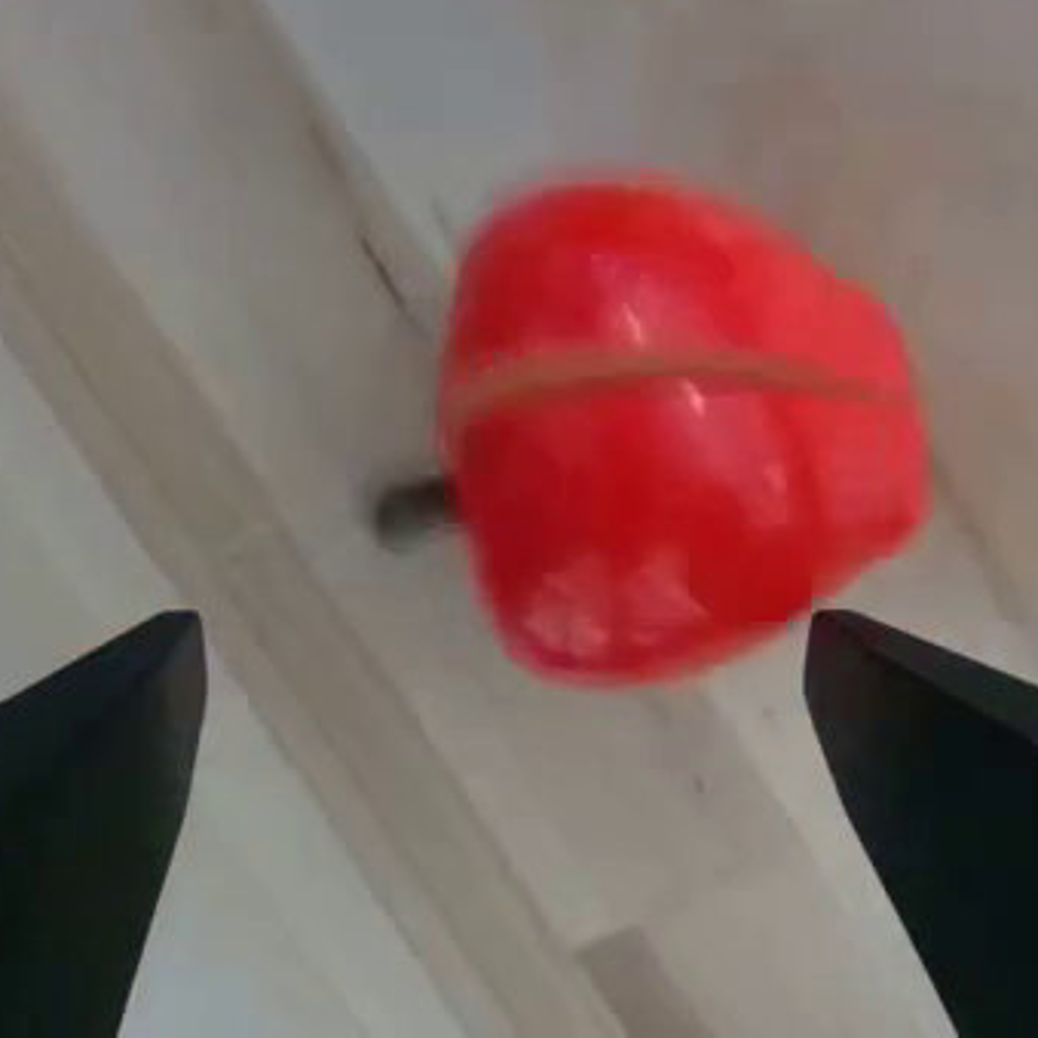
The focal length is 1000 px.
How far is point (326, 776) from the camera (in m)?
0.171
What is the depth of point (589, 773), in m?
0.159
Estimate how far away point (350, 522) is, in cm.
16.1
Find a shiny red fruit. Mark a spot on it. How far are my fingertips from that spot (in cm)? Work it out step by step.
Where the fingertips would meet: at (535, 655), depth ≈ 10.9 cm
Shiny red fruit: at (678, 414), depth ≈ 9.7 cm
Forward = object depth - fingertip depth = 9.7 - 10.9 = -1.2 cm
Right of the fingertips ≈ 1.3 cm
Down from the fingertips ≈ -2.5 cm
Straight-line distance = sqrt(forward^2 + right^2 + down^2) = sqrt((-1.2)^2 + 1.3^2 + (-2.5)^2) = 3.1 cm
